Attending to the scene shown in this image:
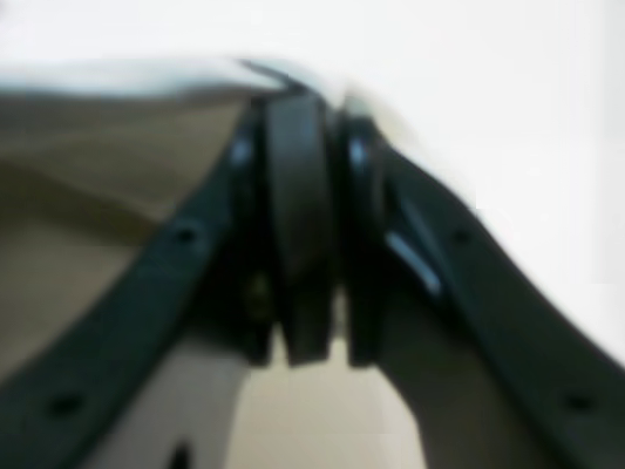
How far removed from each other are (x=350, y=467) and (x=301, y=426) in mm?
25

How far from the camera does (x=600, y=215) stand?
1.109ft

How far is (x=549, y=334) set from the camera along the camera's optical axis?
68 mm

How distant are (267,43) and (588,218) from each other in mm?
194

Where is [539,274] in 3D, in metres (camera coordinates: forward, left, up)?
(0.317, -0.112, -0.019)

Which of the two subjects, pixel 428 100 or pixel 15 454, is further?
pixel 428 100

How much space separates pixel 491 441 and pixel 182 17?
31.7 cm

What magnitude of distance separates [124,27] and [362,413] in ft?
0.733

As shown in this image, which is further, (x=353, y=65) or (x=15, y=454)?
(x=353, y=65)

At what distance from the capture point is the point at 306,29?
351 mm

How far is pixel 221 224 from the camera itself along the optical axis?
0.088 metres

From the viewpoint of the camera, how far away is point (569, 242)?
1.074 ft

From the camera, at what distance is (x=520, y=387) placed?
0.200ft

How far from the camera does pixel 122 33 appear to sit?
327 mm

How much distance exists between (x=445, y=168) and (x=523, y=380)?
27.8 cm

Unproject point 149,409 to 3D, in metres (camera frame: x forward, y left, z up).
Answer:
(0.065, 0.016, -0.017)

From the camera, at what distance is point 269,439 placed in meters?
0.262

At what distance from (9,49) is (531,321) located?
0.293 m

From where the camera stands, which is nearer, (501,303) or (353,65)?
(501,303)

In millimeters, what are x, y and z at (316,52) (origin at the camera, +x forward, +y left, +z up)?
(346, -2, 100)

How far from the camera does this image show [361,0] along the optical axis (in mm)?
367
